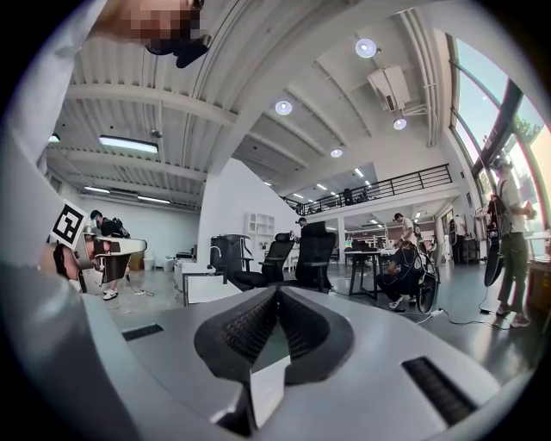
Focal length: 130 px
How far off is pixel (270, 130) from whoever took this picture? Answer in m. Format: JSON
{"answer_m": 5.20}
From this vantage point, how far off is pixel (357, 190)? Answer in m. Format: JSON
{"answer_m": 5.74}
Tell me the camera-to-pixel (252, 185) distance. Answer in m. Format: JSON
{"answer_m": 4.08}
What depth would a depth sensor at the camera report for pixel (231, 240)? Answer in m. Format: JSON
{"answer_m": 2.28}
